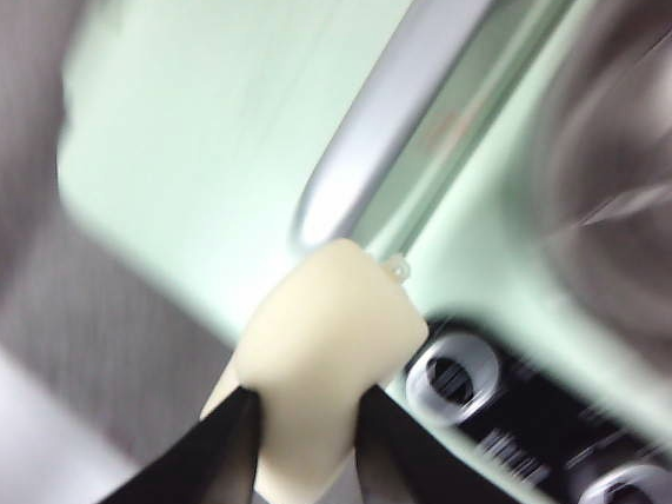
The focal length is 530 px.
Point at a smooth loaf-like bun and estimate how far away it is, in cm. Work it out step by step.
Pixel: (338, 326)
Endpoints: (261, 448), (378, 265)
Apparent size = sqrt((378 - 261)**2 + (448 - 265)**2) = 217 px
Physical size ~ 4.8 cm
Distance = focal length * physical size / apparent size = 530 * 4.8 / 217 = 11.7 cm
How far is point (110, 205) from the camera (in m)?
0.250
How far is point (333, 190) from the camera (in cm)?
17.9
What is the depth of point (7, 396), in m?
0.384
